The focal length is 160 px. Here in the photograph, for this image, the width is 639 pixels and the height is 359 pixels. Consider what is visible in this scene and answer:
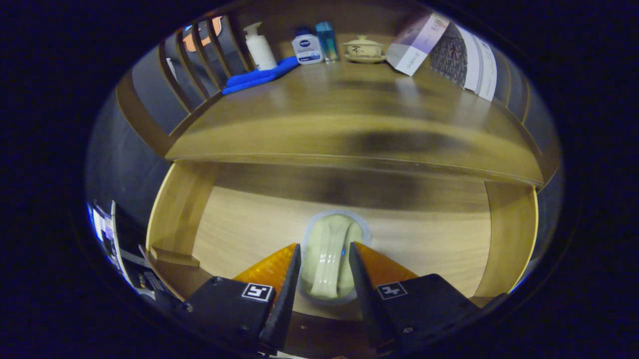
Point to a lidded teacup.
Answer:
(364, 48)

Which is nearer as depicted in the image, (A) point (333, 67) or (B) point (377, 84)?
(B) point (377, 84)

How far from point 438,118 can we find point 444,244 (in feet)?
0.574

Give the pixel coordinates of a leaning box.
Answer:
(417, 44)

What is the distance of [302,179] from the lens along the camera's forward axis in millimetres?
243

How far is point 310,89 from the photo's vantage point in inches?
6.85

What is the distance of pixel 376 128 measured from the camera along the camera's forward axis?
11.6cm

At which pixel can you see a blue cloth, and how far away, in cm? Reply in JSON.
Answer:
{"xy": [259, 77], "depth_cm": 21.8}

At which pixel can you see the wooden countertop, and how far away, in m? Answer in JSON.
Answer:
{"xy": [349, 114], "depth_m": 0.129}

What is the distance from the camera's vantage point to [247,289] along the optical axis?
2.38 inches

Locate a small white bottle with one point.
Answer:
(307, 48)

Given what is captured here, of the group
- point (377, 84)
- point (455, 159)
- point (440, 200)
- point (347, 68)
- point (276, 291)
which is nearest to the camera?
point (276, 291)

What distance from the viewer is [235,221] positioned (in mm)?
226

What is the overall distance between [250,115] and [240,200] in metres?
0.155

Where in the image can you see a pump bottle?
[259,47]

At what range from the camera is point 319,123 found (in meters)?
0.128

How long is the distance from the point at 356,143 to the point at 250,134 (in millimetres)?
101

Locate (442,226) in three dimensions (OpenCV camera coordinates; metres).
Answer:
(0.159, 0.062, 0.172)

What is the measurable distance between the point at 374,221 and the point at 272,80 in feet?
1.020

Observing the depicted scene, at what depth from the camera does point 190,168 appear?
20.3 cm

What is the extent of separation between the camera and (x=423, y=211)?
188 mm

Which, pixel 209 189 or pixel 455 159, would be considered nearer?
pixel 455 159

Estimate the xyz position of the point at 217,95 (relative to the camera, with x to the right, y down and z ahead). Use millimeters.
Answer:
(-222, -216, 232)
